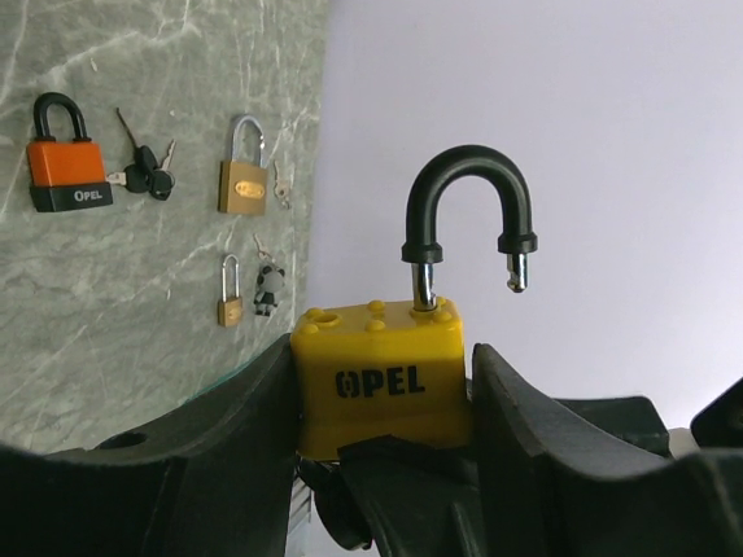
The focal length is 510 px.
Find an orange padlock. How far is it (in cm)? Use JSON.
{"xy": [68, 170], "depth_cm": 31.5}
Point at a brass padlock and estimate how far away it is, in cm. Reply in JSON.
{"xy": [243, 187], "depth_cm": 50.1}
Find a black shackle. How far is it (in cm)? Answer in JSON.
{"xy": [462, 161], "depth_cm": 12.3}
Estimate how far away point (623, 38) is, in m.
0.602
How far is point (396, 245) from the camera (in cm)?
70.5
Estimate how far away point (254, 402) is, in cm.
9.4
